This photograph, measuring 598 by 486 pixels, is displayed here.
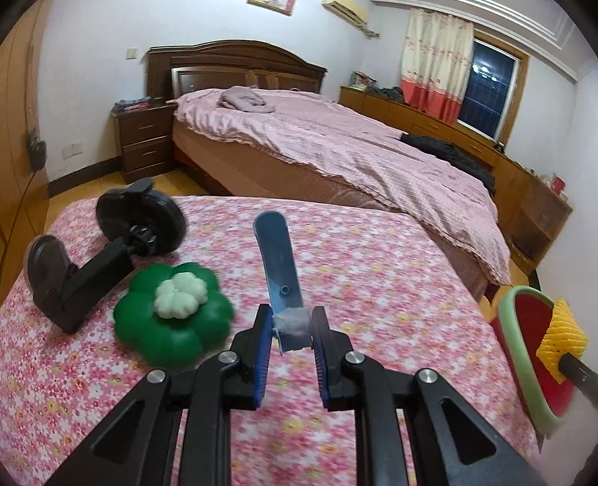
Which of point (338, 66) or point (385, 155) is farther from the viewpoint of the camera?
point (338, 66)

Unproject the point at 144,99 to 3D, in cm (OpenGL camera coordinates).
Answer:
(-110.9, 105.5, -124.2)

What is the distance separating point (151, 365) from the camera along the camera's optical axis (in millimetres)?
125

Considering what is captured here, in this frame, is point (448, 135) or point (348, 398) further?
point (448, 135)

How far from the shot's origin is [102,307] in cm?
14.7

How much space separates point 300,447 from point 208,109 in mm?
1556

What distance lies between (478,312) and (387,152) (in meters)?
0.965

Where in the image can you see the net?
(562, 335)

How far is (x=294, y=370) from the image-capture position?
0.499 feet

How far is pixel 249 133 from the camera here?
0.965m

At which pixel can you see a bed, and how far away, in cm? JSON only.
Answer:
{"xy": [337, 149], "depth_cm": 83.5}

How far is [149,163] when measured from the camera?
54.52 inches

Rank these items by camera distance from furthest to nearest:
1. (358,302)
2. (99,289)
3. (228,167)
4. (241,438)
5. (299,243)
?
(228,167)
(299,243)
(358,302)
(99,289)
(241,438)

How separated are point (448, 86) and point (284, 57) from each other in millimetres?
2034

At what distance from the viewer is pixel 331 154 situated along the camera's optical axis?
82.6 centimetres

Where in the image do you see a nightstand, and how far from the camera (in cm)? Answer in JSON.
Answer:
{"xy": [146, 144], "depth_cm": 128.3}

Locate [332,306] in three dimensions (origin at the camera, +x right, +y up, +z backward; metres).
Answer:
(0.030, -0.056, -0.204)

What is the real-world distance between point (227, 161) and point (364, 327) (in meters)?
1.086

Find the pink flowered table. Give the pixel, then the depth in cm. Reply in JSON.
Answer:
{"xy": [375, 285], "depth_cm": 23.3}

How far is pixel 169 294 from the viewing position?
0.138m

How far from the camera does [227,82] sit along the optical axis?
65.81 inches
